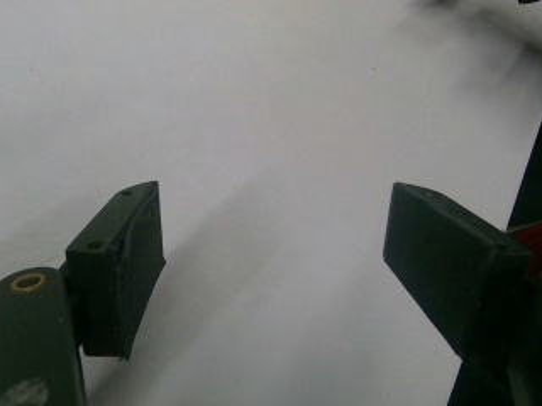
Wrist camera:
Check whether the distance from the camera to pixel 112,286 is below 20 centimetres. Yes.
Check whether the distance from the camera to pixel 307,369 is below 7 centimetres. No.
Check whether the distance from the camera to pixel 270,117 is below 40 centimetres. Yes.
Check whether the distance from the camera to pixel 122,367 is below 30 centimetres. Yes.
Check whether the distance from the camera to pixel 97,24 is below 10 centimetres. No.
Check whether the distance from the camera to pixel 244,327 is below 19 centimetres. Yes.
